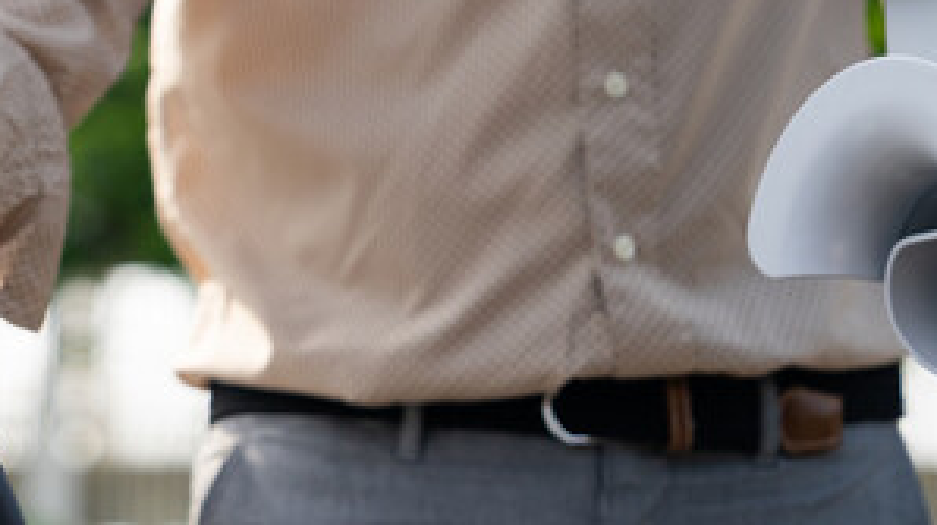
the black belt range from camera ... 1.67 m
